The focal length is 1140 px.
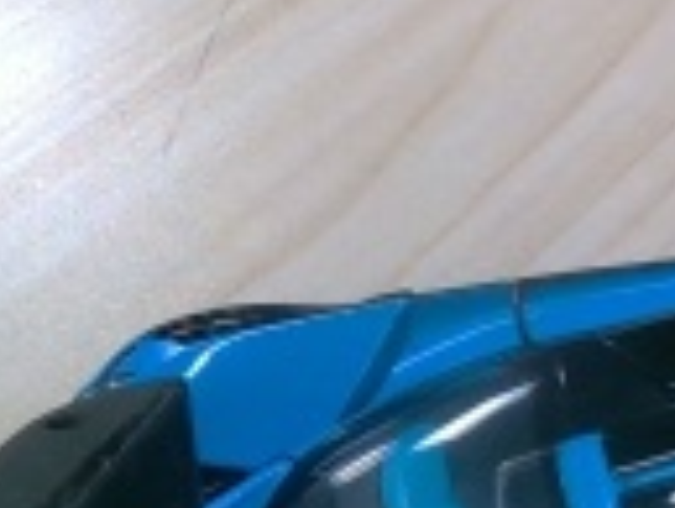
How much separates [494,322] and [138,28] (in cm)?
9.5

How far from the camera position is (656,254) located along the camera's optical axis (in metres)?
0.15

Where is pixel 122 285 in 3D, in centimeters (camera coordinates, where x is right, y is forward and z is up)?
(-2.7, 15.6, -0.4)

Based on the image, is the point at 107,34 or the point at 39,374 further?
the point at 107,34

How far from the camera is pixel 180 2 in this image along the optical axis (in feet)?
0.63

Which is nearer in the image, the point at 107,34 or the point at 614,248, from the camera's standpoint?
the point at 614,248

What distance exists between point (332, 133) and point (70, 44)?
4.5 cm

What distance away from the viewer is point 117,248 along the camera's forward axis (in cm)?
16.0

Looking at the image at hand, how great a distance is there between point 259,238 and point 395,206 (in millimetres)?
19

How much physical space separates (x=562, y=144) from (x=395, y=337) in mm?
61

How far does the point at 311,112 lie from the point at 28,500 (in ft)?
0.34

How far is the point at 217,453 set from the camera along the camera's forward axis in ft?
0.37

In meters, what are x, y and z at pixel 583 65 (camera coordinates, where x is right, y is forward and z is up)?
(0.038, 0.173, 0.029)

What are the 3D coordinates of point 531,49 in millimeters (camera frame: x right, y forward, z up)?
(30, 177, 31)

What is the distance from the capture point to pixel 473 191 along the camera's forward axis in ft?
0.52

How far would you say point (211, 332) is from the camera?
116 mm

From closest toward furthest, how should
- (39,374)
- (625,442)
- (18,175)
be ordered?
1. (625,442)
2. (39,374)
3. (18,175)

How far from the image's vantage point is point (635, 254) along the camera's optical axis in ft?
0.49

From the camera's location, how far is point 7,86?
18.3cm

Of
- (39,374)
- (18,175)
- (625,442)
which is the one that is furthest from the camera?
(18,175)

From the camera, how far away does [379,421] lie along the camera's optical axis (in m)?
0.11

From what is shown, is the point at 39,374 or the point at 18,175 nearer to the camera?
the point at 39,374

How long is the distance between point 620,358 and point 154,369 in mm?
45
